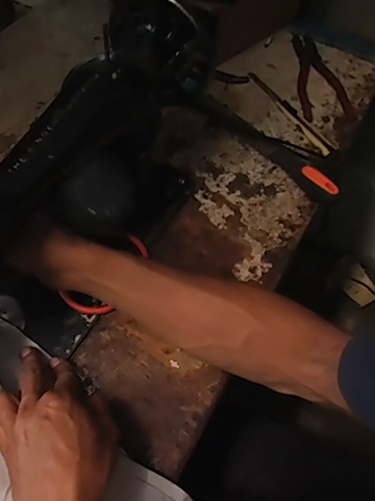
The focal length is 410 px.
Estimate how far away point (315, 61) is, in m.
0.655
